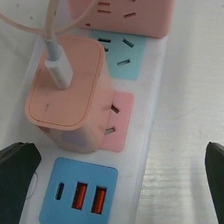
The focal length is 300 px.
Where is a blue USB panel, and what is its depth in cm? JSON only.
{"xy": [78, 196], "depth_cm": 15.9}
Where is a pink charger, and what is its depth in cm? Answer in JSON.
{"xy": [67, 90], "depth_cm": 13.5}
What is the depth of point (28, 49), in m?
0.23
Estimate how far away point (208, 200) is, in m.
0.18
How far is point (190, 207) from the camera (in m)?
0.18
